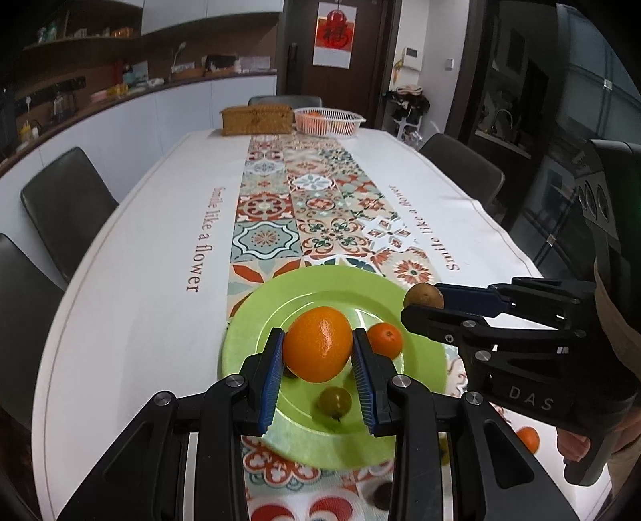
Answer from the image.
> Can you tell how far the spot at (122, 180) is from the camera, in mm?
971 millimeters
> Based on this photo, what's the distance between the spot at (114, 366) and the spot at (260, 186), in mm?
406 millimeters
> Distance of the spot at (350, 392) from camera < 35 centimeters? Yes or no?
yes
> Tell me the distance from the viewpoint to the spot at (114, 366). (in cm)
18.8 centimeters
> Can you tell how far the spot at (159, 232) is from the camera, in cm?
34.7 centimeters
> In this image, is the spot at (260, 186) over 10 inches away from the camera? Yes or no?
yes
